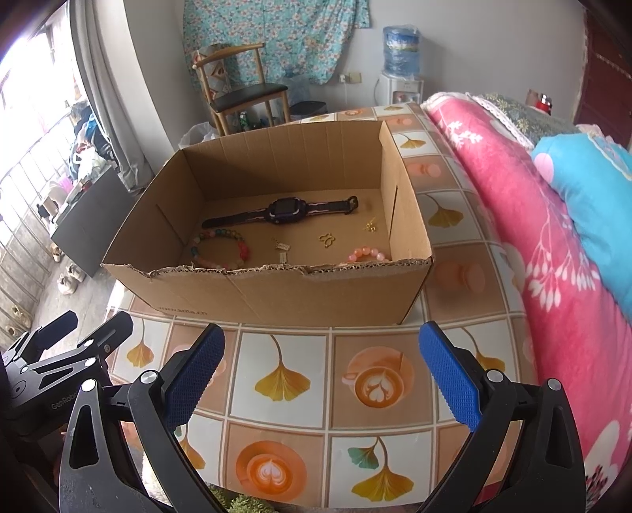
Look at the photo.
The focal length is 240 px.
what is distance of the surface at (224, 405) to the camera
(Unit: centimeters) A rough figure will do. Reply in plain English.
Estimated at 19cm.
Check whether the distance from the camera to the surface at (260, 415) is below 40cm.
yes
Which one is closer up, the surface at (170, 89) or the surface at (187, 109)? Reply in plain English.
The surface at (170, 89) is nearer.
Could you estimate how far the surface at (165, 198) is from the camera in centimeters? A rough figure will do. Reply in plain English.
Depth: 27cm.
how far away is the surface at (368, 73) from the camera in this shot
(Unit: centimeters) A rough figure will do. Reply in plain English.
About 136cm.
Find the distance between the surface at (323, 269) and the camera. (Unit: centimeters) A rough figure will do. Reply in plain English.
It's about 14cm away.
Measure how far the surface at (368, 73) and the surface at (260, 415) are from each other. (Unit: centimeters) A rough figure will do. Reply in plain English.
I get 194cm.
